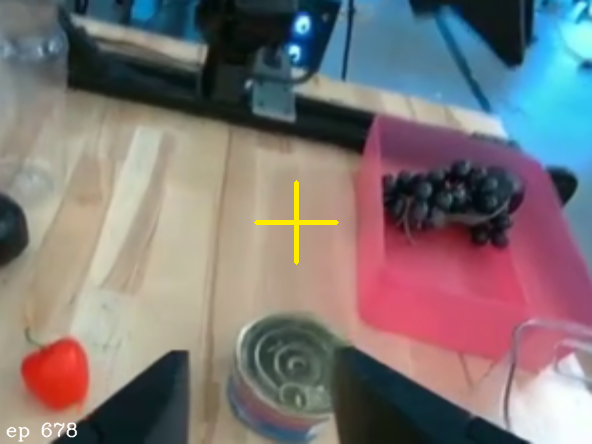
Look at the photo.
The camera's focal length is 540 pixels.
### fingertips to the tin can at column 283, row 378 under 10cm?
Nope.

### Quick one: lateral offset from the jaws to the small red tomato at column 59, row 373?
10.9cm to the left.

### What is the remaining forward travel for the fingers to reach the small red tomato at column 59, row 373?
19.6cm.

